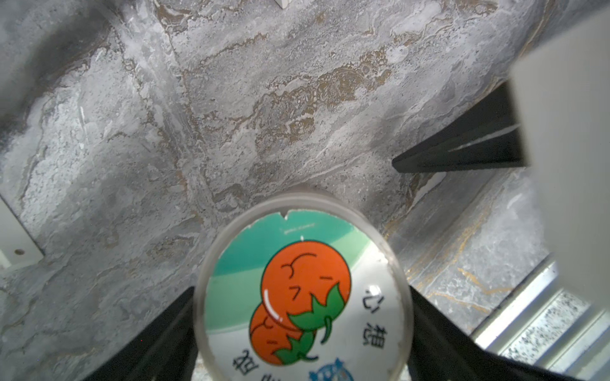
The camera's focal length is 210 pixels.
Input: How far off is point (x=393, y=87) from whoever took this picture in meters?
Output: 0.164
Input: Estimate depth: point (x=396, y=69). Measure in meters.
Output: 0.163
Input: i need the depth for point (x=111, y=97)
Measure in meters.
Output: 0.176
Input: Next, the distance between point (x=112, y=86) and point (x=396, y=69). Measure in meters.
Output: 0.228
Input: Find the distance between point (x=507, y=257) and the camera. Measure in meters.
Output: 0.158
Input: What is the distance between point (x=507, y=257) and point (x=393, y=87), measured point to point in meters?
Output: 0.146
Input: please estimate depth for point (x=112, y=86)
Measure in meters.
Output: 0.175
